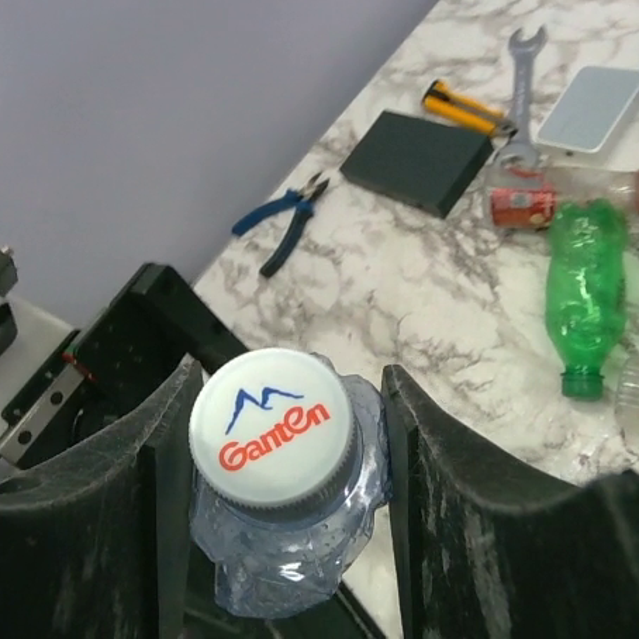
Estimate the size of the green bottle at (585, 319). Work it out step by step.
Actual size ≈ 15.6 cm
Edges: (584, 399), (587, 203)
Size in pixels = √((587 − 584)² + (399 − 203)²) = 196 px
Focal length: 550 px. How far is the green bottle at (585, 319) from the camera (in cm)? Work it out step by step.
Depth = focal length × actual size ÷ size in pixels = 550 × 15.6 ÷ 196 = 43.8 cm
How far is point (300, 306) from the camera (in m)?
0.647
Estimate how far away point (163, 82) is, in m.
0.657
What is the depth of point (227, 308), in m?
0.709
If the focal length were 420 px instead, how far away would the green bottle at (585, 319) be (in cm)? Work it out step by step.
Depth = focal length × actual size ÷ size in pixels = 420 × 15.6 ÷ 196 = 33.4 cm
